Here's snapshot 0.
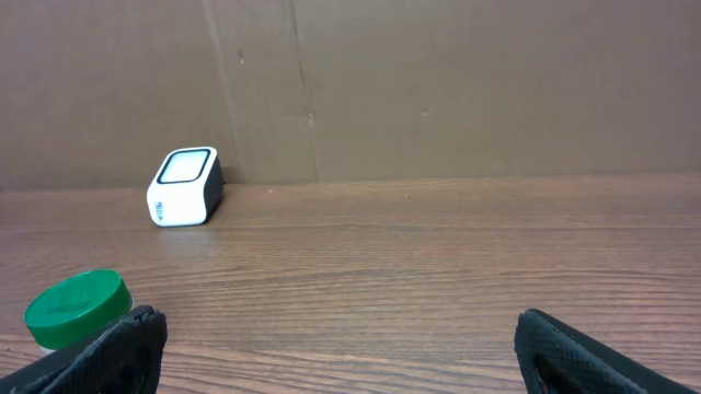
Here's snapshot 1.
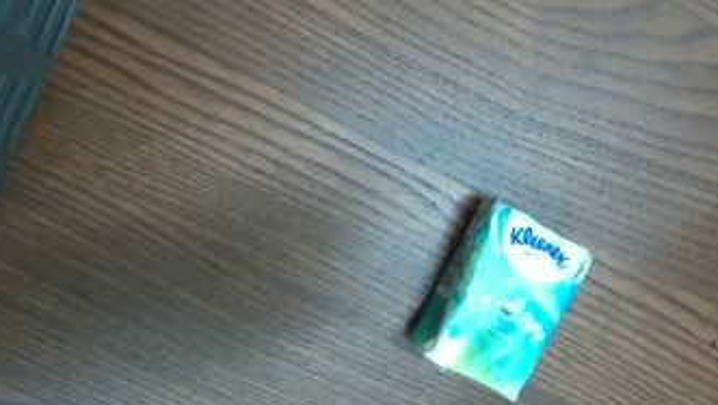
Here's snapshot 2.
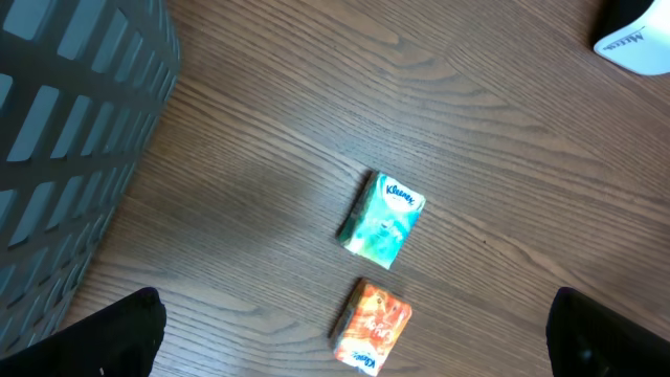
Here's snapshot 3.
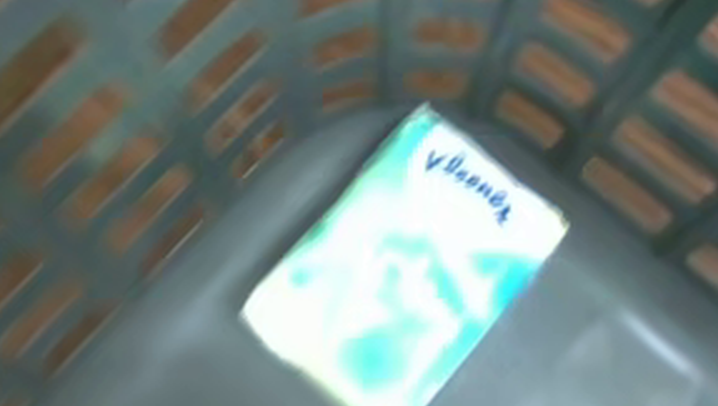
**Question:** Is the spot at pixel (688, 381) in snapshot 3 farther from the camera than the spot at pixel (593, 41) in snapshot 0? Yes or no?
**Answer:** no

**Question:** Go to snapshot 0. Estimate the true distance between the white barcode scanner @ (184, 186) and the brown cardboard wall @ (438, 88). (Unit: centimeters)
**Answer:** 42.0

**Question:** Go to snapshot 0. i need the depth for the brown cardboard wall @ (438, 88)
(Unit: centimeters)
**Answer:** 56.0

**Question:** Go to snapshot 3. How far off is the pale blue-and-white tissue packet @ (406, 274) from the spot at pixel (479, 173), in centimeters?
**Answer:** 3.4

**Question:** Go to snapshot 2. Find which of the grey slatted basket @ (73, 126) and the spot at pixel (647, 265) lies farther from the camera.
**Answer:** spot at pixel (647, 265)

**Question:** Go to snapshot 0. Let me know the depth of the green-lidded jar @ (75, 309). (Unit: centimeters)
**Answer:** 26.7

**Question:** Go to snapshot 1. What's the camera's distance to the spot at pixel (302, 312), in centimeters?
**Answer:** 31.5

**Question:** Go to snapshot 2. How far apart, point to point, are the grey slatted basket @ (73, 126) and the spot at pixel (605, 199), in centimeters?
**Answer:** 47.5

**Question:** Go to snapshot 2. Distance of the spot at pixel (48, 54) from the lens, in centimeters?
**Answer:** 10.6

